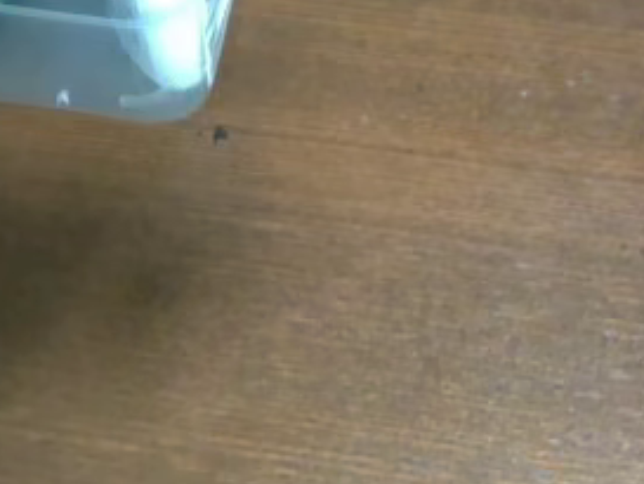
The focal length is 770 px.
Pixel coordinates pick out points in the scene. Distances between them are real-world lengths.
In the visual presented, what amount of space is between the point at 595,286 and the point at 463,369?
0.051m

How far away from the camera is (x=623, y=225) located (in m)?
0.258

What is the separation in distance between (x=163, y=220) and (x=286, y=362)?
0.199 ft

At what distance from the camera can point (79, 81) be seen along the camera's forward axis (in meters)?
0.238

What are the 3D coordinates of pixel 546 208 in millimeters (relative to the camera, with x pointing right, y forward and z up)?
(72, 257, 11)

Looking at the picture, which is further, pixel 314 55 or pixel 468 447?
pixel 314 55

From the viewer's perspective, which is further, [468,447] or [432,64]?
[432,64]

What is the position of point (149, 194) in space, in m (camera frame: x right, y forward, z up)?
(-0.057, 0.248, 0.015)

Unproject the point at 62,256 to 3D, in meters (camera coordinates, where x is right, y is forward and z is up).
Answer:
(-0.084, 0.240, -0.005)

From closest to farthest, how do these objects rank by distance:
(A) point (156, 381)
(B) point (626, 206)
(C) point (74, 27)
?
(C) point (74, 27) → (A) point (156, 381) → (B) point (626, 206)

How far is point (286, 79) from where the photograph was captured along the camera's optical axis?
0.264 m

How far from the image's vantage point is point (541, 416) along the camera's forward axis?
0.238 m

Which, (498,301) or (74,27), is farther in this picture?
(498,301)

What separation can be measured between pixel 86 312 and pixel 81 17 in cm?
8.9

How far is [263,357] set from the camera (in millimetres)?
236

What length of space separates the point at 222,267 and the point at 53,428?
0.071 m

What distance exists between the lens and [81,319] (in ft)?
0.770

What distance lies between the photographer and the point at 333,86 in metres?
0.265

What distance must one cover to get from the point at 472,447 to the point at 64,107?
6.77 inches

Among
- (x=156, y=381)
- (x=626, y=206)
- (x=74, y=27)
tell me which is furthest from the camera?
(x=626, y=206)

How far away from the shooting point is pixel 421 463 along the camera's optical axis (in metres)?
0.231

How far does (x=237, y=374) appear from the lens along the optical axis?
23.4 cm

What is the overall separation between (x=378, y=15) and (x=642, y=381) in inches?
5.86
